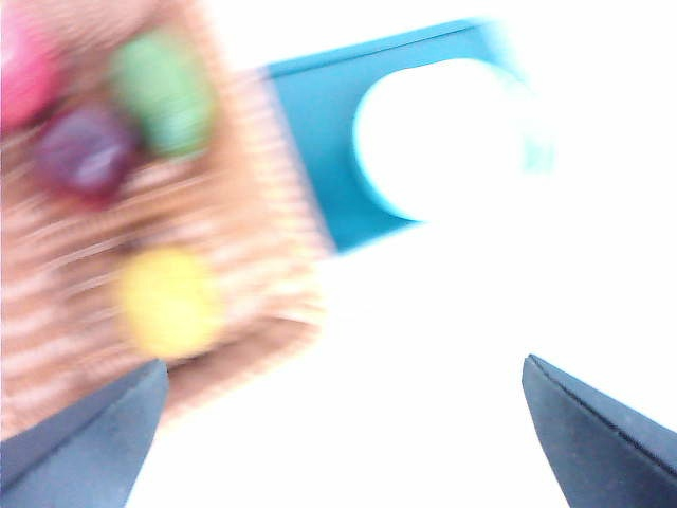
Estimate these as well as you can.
- offset to the green fruit at (161, 85), gripper frame (mm; use signs: + is right and down and forward): (-112, -65, +202)
- the wicker basket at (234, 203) forward distance from tips along the tool axis (mm): 228
- the wicker basket L/R of the gripper: left
